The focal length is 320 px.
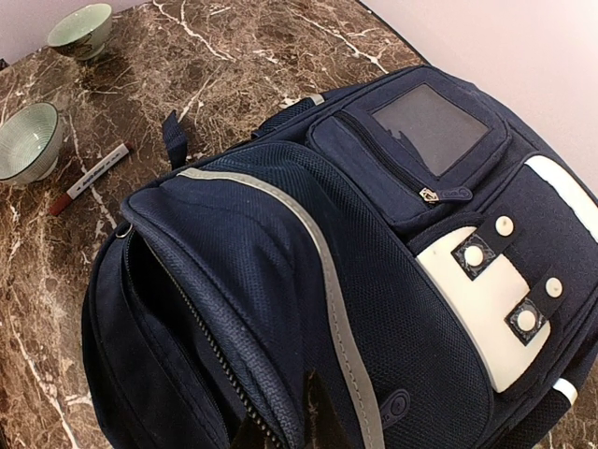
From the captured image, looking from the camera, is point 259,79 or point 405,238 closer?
point 405,238

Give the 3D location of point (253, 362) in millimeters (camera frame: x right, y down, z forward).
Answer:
(-10, 36, 78)

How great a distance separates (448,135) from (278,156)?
0.149 metres

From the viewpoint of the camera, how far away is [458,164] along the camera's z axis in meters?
0.231

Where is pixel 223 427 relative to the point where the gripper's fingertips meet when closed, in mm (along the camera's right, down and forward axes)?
(-38, 63, 62)

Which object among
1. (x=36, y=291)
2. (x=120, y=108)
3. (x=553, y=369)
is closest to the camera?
(x=553, y=369)

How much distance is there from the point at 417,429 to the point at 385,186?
0.540 feet

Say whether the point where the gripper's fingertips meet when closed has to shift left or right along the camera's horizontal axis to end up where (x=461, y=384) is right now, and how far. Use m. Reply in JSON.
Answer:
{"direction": "right", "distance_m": 0.103}

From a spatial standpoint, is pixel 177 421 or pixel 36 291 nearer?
pixel 177 421

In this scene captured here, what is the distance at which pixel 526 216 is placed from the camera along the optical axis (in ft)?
0.663

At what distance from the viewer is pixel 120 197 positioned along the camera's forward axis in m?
0.310

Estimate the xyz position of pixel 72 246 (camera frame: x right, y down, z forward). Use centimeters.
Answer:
(-23.1, 2.3, 28.5)

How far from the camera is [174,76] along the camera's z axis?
1.270 ft

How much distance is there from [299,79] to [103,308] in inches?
13.81

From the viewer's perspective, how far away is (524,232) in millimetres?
197

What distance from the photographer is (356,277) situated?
0.627ft

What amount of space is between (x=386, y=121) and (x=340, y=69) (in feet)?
0.657

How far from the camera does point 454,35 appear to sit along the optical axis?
0.388 metres

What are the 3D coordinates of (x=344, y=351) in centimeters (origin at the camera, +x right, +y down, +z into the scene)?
(2.6, 6.2, 14.7)

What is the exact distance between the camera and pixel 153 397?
16.0cm

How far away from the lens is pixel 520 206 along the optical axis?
20.7cm

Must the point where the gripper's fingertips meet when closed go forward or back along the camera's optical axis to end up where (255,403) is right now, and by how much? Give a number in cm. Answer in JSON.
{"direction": "back", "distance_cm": 2.1}

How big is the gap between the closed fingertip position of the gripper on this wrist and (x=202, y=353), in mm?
93

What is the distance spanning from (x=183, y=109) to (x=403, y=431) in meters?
0.388

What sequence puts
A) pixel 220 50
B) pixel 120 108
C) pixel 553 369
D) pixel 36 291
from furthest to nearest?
pixel 220 50 → pixel 120 108 → pixel 36 291 → pixel 553 369

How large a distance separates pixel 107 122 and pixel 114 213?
0.139m

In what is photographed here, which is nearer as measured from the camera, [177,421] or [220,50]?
[177,421]
